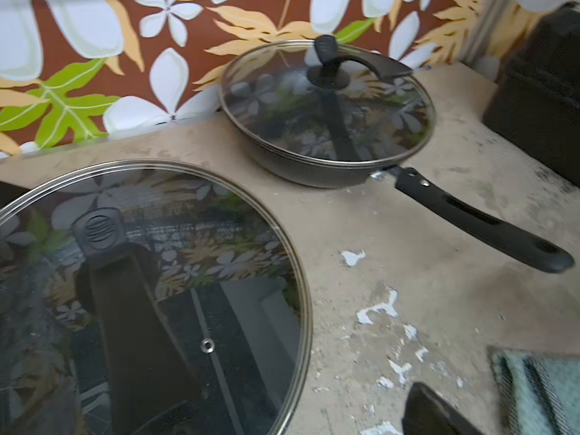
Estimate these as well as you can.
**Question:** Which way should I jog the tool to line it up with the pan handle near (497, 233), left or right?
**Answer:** Right

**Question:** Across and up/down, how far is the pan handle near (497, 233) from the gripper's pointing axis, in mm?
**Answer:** 231 millimeters right, then 63 millimeters down

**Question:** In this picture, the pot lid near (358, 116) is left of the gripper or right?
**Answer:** Right

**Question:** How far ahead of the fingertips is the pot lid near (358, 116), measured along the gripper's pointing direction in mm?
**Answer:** 401 millimeters

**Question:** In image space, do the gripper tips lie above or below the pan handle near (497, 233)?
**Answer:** Below

